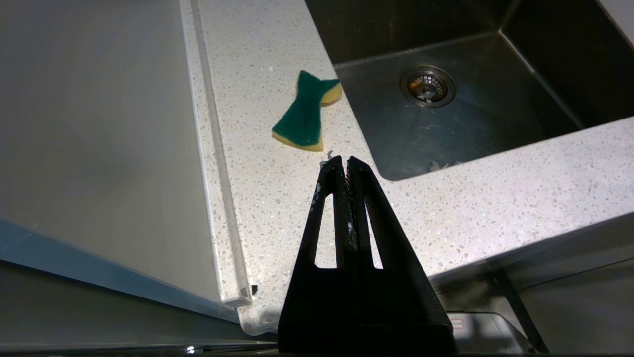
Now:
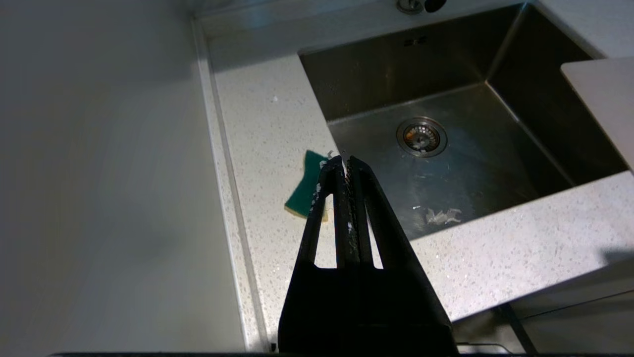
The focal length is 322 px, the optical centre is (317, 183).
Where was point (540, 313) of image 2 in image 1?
[542, 281]
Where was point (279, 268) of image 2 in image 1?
[263, 201]
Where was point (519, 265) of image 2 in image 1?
[547, 204]
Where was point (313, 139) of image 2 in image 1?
[309, 63]
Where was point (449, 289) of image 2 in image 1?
[464, 228]
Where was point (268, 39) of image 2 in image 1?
out of view
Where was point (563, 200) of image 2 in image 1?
[598, 135]
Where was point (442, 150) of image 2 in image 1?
[449, 101]
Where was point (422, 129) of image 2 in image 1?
[428, 78]
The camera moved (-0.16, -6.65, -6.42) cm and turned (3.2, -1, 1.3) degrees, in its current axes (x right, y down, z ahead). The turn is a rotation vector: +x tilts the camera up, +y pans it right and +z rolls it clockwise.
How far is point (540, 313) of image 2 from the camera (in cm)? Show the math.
Same point in image 1: (542, 281)
Lens distortion: small
Without the rotation = (542, 281) rotated by (-3.2, 1, -1.3) degrees = (557, 297)
Disparity in x = 557 - 540 = 17 px
Pixels from centre = 557 - 317 = 240 px
Depth = (focal length × move right - pixels from centre × move ahead) / disparity = (322 × (-0.16) - 240 × (-6.42)) / 17 = (-51.52 - (-1540.8)) / 17 = 1489.28 / 17 = 87.6 cm
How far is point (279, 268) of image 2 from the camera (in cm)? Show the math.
Same point in image 1: (263, 201)
Lens distortion: small
Without the rotation = (263, 201) rotated by (-3.2, 1, -1.3) degrees = (269, 220)
Disparity in y = 220 - 268 = -48 px
Pixels from centre = 220 - 183 = 37 px
Depth = (focal length × move down - pixels from centre × move ahead) / disparity = (322 × (-6.65) - 37 × (-6.42)) / (-48) = (-2141.3 - (-237.54)) / (-48) = -1903.76 / (-48) = 39.7 cm
